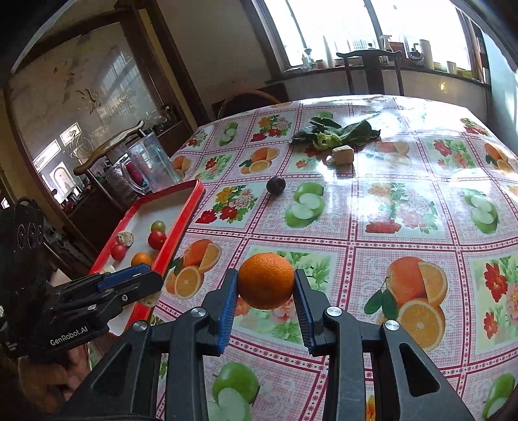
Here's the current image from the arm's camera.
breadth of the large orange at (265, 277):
3.2 cm.
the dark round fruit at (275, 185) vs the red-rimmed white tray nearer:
The dark round fruit.
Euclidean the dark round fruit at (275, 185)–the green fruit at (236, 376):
23.7 cm.
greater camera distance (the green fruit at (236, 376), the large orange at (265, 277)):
The green fruit.
